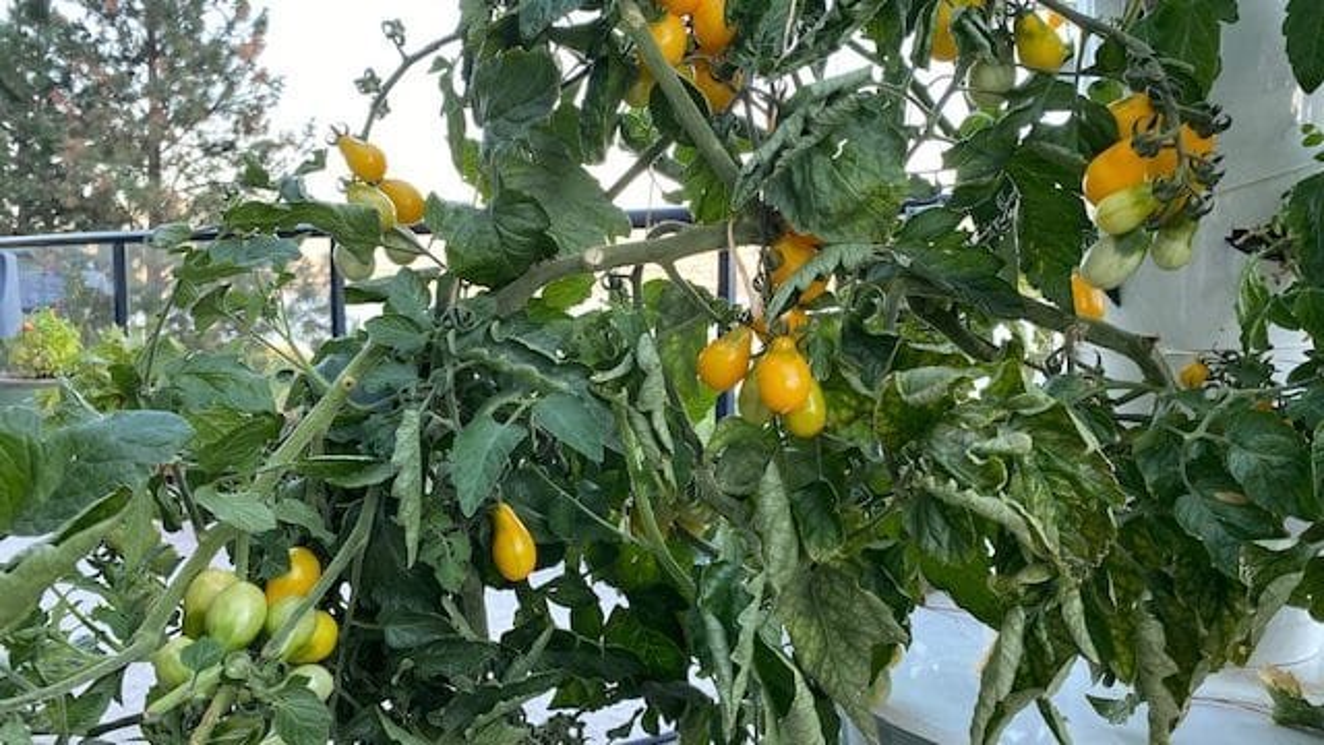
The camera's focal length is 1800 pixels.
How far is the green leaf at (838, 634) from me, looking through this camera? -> 94.5 cm.
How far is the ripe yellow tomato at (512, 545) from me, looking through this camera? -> 93.3 cm.
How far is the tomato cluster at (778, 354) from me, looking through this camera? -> 92.1 cm.
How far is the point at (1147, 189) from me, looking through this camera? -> 98.1 cm.
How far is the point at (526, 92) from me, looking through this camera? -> 94.9 cm.
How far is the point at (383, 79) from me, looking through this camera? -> 106.0 cm.
